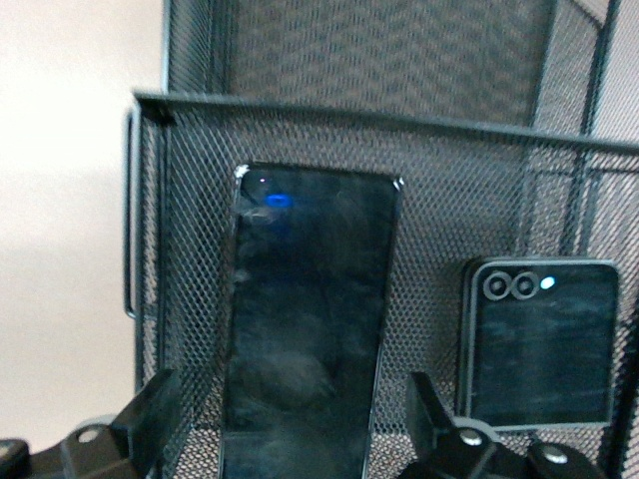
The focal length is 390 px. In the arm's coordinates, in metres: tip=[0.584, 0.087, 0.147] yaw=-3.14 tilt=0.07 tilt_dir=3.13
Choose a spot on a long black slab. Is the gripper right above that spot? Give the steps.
Long black slab: pixel (305, 319)
Where the gripper would land: (296, 369)
Error right in the picture ≈ 0.004 m
Error up in the picture ≈ 0.023 m
Picture right, in the arm's axes = (cos(yaw), sin(yaw)) = (cos(-3.14), sin(-3.14)) = (-1.000, -0.002)
Picture up, in the arm's axes = (-sin(yaw), cos(yaw)) = (0.002, -1.000)
Move = error right × picture right + error up × picture up = 0.004 × (-1.000, -0.002) + 0.023 × (0.002, -1.000) = (-0.004, -0.023) m
Target = tip + move = (0.584, 0.087) + (-0.004, -0.023) = (0.580, 0.064) m
Distance to move = √((-0.004)² + (-0.023)²) = 0.023 m
Lined up (within 0.02 m)? 0.023 ≥ 0.02, so no
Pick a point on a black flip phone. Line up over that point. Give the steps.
Black flip phone: pixel (539, 344)
Where the gripper would land: (296, 369)
Error right in the picture ≈ 0.112 m
Error up in the picture ≈ 0.009 m
Picture right, in the arm's axes = (cos(yaw), sin(yaw)) = (cos(-3.14), sin(-3.14)) = (-1.000, -0.002)
Picture up, in the arm's axes = (-sin(yaw), cos(yaw)) = (0.002, -1.000)
Move = error right × picture right + error up × picture up = 0.112 × (-1.000, -0.002) + 0.009 × (0.002, -1.000) = (-0.112, -0.009) m
Target = tip + move = (0.584, 0.087) + (-0.112, -0.009) = (0.472, 0.078) m
Distance to move = √((-0.112)² + (-0.009)²) = 0.112 m
Lined up before the move (within 0.02 m)? 0.112 ≥ 0.02, so no
